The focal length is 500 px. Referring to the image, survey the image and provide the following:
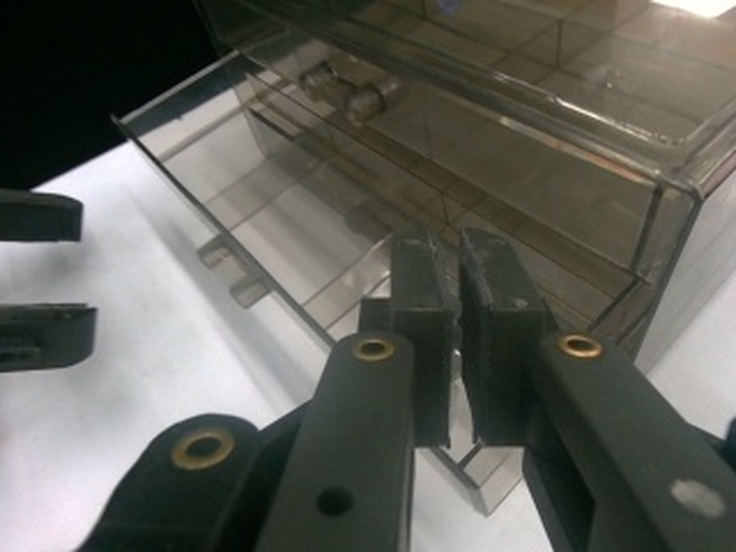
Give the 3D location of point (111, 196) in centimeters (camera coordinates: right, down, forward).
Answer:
(-15.6, -4.9, 32.0)

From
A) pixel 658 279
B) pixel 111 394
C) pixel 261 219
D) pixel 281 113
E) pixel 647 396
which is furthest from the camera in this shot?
pixel 261 219

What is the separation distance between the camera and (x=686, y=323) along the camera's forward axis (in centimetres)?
17.6

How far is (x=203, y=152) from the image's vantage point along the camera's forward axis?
27.3cm

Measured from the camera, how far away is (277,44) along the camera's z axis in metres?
0.200

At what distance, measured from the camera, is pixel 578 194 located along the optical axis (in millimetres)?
118

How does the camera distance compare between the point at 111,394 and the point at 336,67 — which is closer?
the point at 336,67

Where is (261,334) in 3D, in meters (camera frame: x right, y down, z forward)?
(-0.047, 0.026, 0.227)

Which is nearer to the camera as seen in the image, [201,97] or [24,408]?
[24,408]

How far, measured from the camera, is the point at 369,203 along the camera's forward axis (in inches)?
9.99

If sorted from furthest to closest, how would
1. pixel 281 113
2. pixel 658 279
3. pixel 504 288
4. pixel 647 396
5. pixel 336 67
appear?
pixel 281 113 → pixel 336 67 → pixel 658 279 → pixel 504 288 → pixel 647 396

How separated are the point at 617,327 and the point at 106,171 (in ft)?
1.077

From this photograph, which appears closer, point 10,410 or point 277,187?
point 10,410

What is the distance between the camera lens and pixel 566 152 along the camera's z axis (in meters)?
0.112

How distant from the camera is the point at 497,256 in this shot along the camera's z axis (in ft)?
0.316

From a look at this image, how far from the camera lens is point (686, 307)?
0.154m

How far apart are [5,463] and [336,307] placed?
0.145 m

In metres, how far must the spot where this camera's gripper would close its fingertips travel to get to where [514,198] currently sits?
0.048

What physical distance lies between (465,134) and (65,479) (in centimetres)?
19.6

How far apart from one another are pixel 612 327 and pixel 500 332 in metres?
0.059

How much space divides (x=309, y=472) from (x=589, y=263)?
0.344ft

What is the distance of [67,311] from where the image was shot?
0.623ft

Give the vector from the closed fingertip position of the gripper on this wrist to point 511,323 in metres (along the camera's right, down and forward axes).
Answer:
(0.004, 0.001, -0.033)

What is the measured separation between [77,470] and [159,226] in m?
0.136

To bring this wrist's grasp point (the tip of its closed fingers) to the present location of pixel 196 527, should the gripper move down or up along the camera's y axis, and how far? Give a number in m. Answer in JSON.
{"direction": "down", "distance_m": 0.018}

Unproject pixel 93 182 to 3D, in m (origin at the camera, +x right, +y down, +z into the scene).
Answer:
(-0.175, -0.060, 0.334)

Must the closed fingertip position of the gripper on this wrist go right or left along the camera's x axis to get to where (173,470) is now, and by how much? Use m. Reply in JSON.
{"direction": "left", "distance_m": 0.040}
